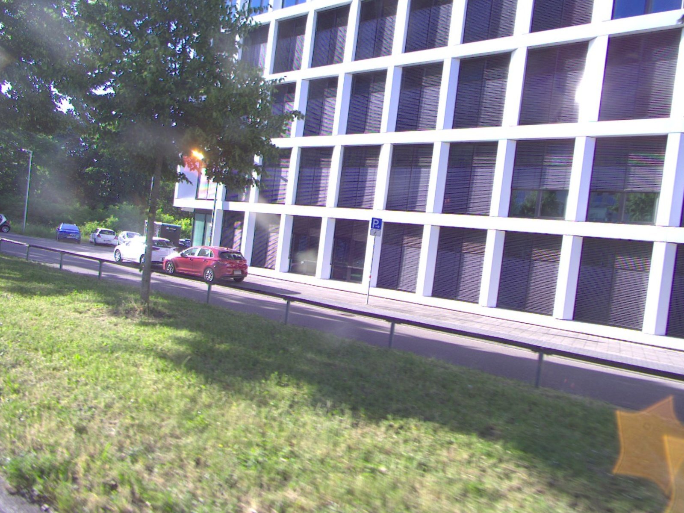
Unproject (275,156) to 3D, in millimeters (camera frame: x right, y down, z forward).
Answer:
(-1241, -1792, 8009)

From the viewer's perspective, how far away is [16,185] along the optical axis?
76.2 meters

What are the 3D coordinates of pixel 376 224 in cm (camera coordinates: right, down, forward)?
(135, -118, 1613)

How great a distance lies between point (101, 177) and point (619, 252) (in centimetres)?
8581

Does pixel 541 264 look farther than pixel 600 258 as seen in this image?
Yes

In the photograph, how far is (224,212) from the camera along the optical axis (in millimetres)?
25326

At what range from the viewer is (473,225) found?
16674 mm

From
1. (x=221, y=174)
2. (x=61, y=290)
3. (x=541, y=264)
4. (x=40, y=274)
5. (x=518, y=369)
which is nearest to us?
(x=518, y=369)

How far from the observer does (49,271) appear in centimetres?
1456

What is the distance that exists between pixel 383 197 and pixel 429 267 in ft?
12.4

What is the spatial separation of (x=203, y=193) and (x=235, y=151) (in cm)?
2002

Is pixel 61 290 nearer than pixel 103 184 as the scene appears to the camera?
Yes

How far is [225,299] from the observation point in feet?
45.1

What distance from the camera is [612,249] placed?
14.2m

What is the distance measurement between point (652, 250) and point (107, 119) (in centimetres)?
1576

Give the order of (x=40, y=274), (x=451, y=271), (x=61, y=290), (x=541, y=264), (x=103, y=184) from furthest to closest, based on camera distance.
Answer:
(x=103, y=184), (x=451, y=271), (x=541, y=264), (x=40, y=274), (x=61, y=290)

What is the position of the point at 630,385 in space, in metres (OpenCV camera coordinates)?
(5.58, 2.41, 7.88)

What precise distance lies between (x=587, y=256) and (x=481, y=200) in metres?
4.34

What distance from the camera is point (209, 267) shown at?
59.1 feet

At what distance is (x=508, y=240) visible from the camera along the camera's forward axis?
16.1 m

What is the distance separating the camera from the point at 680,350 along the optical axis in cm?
1278

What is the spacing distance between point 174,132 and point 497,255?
1261 cm

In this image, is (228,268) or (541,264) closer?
(541,264)
